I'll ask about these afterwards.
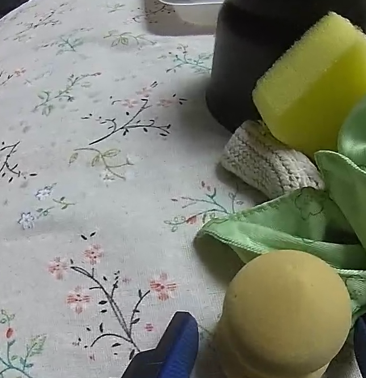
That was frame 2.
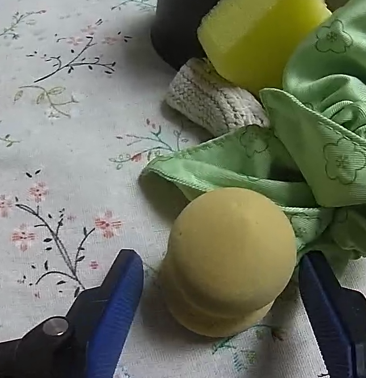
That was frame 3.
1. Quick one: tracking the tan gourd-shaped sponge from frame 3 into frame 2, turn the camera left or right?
right
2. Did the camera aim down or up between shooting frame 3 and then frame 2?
up
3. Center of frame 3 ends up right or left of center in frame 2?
right
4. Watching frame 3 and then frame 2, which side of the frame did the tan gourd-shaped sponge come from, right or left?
left
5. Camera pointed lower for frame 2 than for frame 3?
no
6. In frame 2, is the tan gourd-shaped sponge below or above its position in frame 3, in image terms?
below
